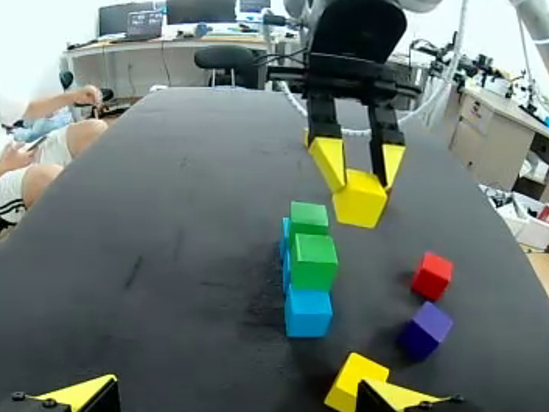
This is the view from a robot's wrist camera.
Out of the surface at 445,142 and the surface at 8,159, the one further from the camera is the surface at 445,142.
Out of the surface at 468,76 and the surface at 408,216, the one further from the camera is the surface at 468,76.
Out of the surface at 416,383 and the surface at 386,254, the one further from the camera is the surface at 386,254.
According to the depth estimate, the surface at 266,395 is one hundred ninety-six millimetres from the camera.
